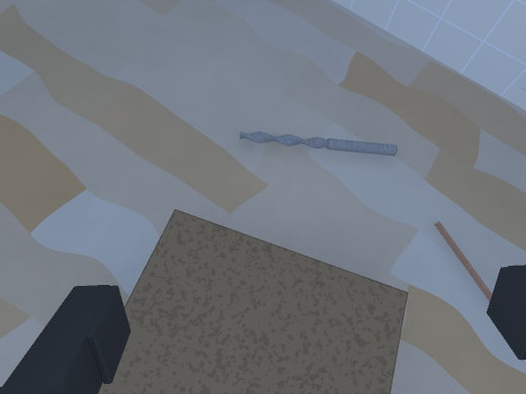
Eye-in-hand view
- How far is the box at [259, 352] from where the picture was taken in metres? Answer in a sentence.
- The box lies at roughly 0.135 m from the camera.
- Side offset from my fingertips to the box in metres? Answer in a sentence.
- The arm's lateral step to align the jaws with the box is 0.014 m left.
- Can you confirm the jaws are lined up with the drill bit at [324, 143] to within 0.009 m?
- no
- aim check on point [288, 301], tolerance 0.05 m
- yes
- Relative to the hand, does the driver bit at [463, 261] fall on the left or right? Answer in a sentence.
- To bring the tool in line with the driver bit at [463, 261], nudge it right.
